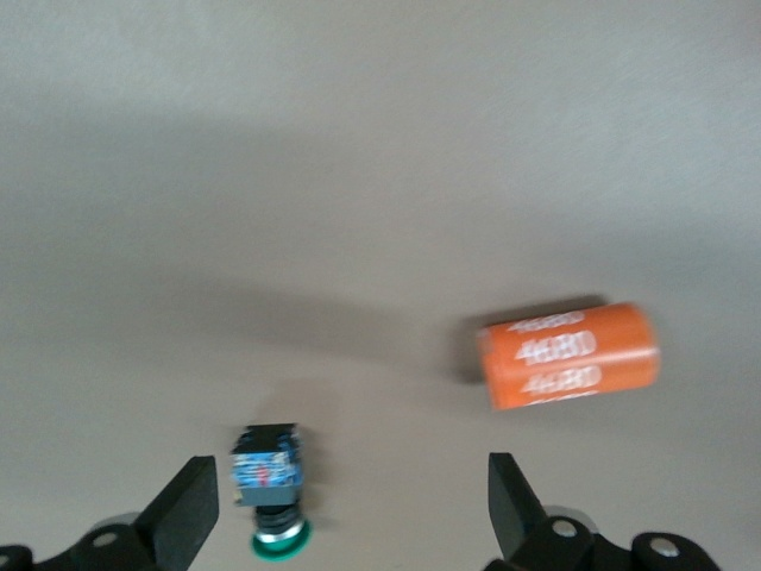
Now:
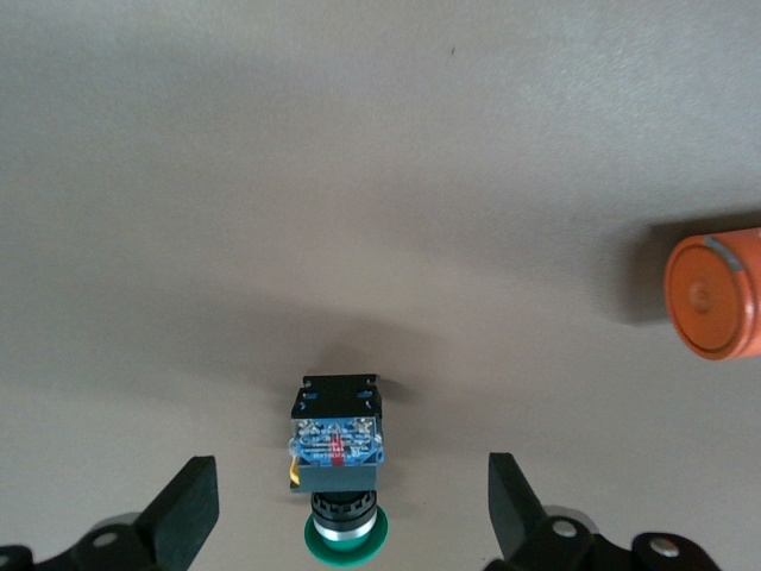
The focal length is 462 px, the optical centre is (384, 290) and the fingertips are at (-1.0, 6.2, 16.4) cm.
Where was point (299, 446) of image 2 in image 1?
[236, 473]
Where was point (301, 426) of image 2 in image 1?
[237, 459]
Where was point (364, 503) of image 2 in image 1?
[287, 514]
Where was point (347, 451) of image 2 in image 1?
[270, 476]
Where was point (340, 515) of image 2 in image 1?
[271, 523]
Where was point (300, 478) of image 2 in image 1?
[240, 495]
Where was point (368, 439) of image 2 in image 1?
[283, 467]
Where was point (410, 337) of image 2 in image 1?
[315, 396]
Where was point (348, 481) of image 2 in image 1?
[273, 497]
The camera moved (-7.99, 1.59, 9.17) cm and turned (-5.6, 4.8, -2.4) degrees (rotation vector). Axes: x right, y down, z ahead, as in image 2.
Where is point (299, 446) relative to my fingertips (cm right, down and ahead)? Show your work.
Same point in image 1: (236, 473)
Lens distortion: small
Corrected for the turn = (236, 473) rotated by (5.6, -4.8, 2.4) degrees = (191, 420)
Disparity in x = 191 − 299 = -108 px
Pixels from centre = 191 − 384 = -193 px
Depth = (focal length × move right − pixels from centre × move ahead) / disparity = (462 × (-7.99) − (-193) × 9.17) / (-108) = (-3691.38 − (-1769.81)) / (-108) = -1921.57 / (-108) = 17.8 cm
Right of the camera = (x − centre x) × depth / focal length = (299 − 384) × 17.8 / 462 = -3.3 cm
Down from the camera = (y − centre y) × depth / focal length = (446 − 290) × 17.8 / 462 = 6.0 cm
From the fingertips = (right, down, depth) − fingertips = (-3.3, 6.0, 17.8) − (-1.0, 6.2, 16.4) = (-2.3, -0.2, 1.4) cm
If I closed now, would that point be between the fingertips? maybe
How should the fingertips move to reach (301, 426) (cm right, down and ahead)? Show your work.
Same point in image 1: (237, 459)
Lens distortion: small
Corrected for the turn = (237, 459) rotated by (5.6, -4.8, 2.4) degrees = (192, 407)
Disparity in x = 192 − 301 = -109 px
Pixels from centre = 192 − 384 = -192 px
Depth = (focal length × move right − pixels from centre × move ahead) / disparity = (462 × (-7.99) − (-192) × 9.17) / (-109) = (-3691.38 − (-1760.64)) / (-109) = -1930.74 / (-109) = 17.7 cm
Right of the camera = (x − centre x) × depth / focal length = (301 − 384) × 17.7 / 462 = -3.2 cm
Down from the camera = (y − centre y) × depth / focal length = (426 − 290) × 17.7 / 462 = 5.2 cm
From the fingertips = (right, down, depth) − fingertips = (-3.2, 5.2, 17.7) − (-1.0, 6.2, 16.4) = (-2.2, -1.0, 1.3) cm
If I closed now, would that point be between the fingertips? maybe
